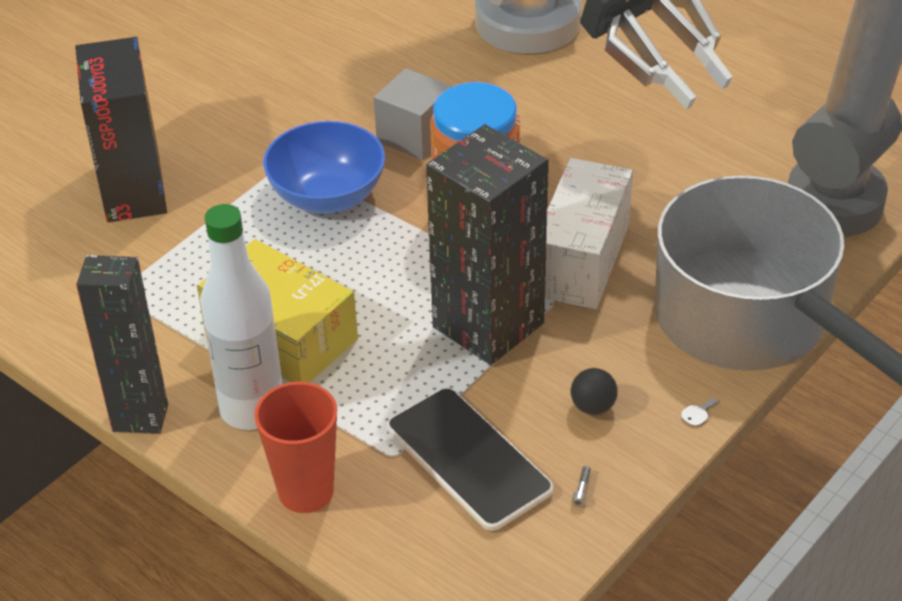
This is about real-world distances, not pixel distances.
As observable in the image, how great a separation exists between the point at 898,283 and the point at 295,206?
1.492 m

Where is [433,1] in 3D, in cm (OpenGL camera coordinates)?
(-2.1, 35.7, -198.8)

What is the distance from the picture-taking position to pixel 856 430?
2.619 m

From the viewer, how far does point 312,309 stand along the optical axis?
1522mm

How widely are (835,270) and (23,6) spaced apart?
1.042m

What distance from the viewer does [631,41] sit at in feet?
5.236

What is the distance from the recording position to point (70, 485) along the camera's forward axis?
101.22 inches

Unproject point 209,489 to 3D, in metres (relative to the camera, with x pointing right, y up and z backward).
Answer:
(-0.211, -0.166, -1.458)

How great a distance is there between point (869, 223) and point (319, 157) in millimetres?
569

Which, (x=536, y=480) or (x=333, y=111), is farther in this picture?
(x=333, y=111)

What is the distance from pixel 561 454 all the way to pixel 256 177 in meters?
0.493

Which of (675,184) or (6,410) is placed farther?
(6,410)

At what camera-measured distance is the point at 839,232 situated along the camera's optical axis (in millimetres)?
1540

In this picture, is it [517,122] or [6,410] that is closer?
[517,122]

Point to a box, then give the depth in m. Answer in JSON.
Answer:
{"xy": [123, 343], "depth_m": 1.424}

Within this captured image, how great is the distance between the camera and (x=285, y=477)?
1400 millimetres

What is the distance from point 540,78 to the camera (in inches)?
73.80

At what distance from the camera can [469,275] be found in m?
1.496

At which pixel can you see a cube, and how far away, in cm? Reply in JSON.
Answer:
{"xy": [407, 113], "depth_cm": 174.3}
